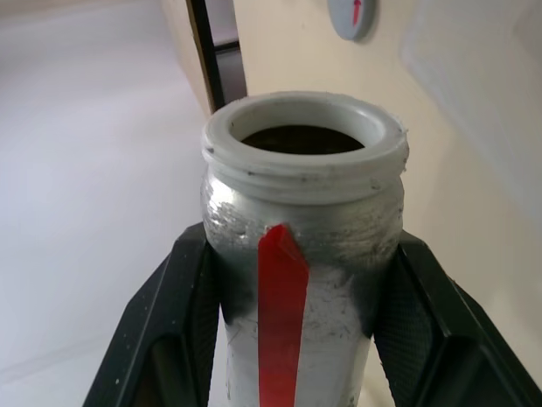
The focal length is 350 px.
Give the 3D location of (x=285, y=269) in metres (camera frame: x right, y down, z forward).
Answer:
(0.003, 0.012, 0.063)

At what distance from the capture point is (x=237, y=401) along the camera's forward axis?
0.093m

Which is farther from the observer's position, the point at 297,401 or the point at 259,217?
the point at 297,401

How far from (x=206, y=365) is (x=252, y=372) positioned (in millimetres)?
18

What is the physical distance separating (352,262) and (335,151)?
0.028 meters

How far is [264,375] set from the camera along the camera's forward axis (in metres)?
0.081

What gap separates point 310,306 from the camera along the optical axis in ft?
0.223

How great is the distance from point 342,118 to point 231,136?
0.082 ft

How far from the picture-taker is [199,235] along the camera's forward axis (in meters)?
0.079

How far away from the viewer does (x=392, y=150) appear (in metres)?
0.062

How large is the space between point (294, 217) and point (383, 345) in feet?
0.147

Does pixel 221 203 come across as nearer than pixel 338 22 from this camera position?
Yes

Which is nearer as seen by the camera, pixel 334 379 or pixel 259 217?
pixel 259 217

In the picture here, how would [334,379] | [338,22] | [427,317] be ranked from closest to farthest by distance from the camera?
[427,317]
[334,379]
[338,22]

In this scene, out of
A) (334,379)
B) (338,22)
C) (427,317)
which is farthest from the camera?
(338,22)

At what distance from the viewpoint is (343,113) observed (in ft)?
0.248

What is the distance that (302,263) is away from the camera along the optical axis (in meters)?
0.062

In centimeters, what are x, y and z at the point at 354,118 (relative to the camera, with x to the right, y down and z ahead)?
(1.8, -1.8, 7.5)

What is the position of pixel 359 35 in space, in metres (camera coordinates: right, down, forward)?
(0.058, -0.110, 0.225)

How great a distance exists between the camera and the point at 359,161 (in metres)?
0.058

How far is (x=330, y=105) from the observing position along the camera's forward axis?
0.249ft
